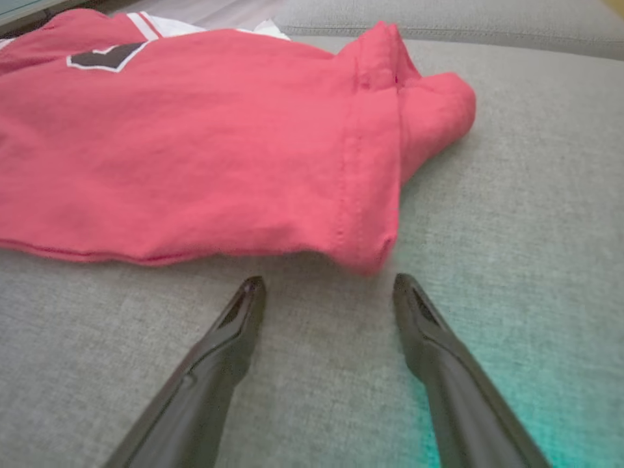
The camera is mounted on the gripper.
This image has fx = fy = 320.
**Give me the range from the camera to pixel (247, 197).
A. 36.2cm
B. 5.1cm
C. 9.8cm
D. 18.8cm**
C.

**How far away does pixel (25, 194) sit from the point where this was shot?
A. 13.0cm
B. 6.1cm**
A.

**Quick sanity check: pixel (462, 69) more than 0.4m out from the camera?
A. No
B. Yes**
A.

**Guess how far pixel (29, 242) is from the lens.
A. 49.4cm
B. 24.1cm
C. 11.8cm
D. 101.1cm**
C.

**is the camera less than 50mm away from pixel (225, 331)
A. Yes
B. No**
B.

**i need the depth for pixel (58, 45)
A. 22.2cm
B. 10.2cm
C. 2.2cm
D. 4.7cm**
A.

